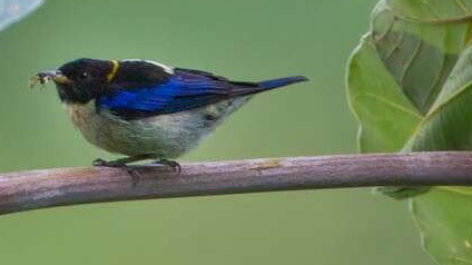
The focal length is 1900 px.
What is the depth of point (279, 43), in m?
1.062
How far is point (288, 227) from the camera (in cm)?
107.1
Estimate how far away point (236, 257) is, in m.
1.062
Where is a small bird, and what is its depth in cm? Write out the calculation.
Pixel: (148, 106)
Edges: (32, 79), (306, 79)
Size in the image = 306 - 32 = 274 px
Physical size: about 12.5 cm
Distance from the camera = focal length * physical size / size in the image = 1900 * 12.5 / 274 = 86.7 cm
